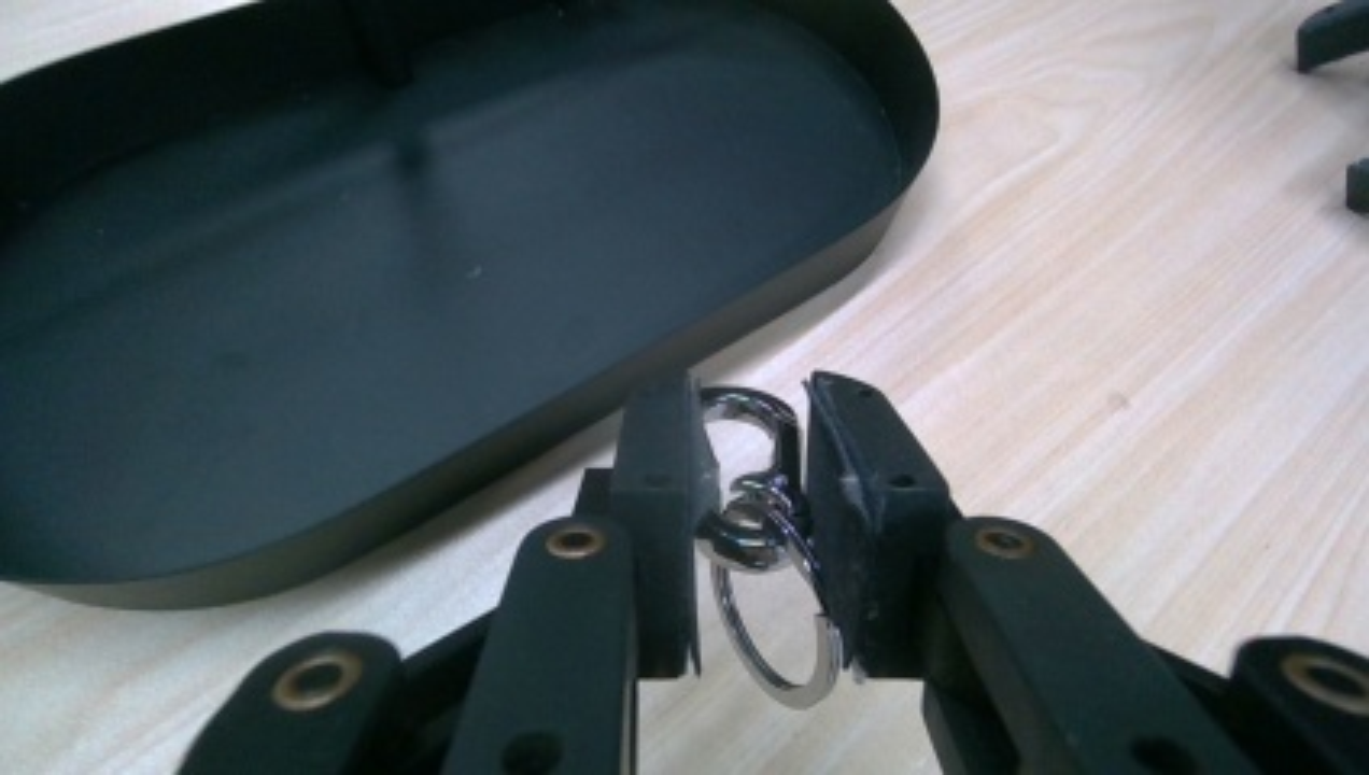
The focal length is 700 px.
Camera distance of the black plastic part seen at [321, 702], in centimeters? 6.7 centimeters
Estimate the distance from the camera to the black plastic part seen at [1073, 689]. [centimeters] 6.4 centimeters
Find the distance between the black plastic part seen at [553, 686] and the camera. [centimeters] 6.6 centimeters
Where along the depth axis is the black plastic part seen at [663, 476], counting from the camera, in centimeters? 9.8 centimeters
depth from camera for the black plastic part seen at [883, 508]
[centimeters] 9.2 centimeters
